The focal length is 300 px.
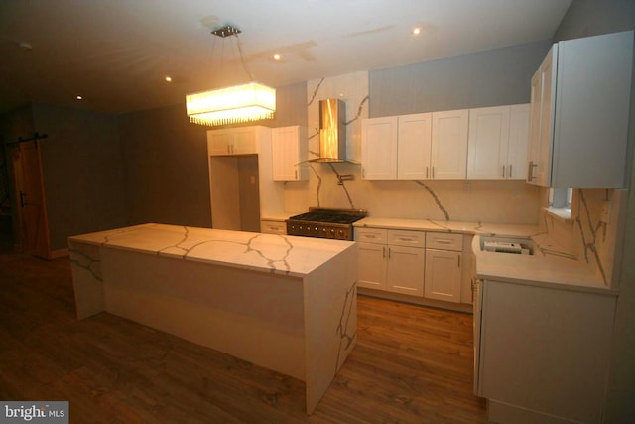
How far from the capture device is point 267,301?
2.19 m

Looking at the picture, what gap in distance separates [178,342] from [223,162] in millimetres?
2825

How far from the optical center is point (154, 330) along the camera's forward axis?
283 centimetres

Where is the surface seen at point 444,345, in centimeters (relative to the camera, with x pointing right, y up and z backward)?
(106, -111, -253)

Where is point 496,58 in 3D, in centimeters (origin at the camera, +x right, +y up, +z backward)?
(185, 159, -312)

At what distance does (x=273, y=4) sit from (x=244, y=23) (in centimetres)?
38

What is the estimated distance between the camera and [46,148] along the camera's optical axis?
5.16 m

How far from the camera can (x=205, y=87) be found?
14.1 feet

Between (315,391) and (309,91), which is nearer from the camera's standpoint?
(315,391)

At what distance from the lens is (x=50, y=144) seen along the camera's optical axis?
17.1ft

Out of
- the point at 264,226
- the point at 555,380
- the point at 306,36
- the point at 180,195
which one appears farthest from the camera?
the point at 180,195

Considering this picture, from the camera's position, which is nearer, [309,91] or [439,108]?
[439,108]

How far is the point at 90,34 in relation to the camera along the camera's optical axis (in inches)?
104

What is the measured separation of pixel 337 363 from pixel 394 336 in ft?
2.40

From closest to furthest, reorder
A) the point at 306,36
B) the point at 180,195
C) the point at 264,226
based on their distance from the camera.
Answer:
the point at 306,36 < the point at 264,226 < the point at 180,195

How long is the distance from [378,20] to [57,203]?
19.7 feet

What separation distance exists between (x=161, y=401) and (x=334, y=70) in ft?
12.0

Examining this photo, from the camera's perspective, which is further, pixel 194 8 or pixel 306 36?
pixel 306 36

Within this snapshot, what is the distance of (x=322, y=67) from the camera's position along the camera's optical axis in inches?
141

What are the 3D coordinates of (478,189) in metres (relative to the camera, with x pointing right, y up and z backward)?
(1.78, 0.25, -3.34)

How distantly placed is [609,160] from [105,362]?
3.51 m

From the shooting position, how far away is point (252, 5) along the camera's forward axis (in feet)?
7.32

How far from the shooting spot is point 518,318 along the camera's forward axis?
5.50 feet
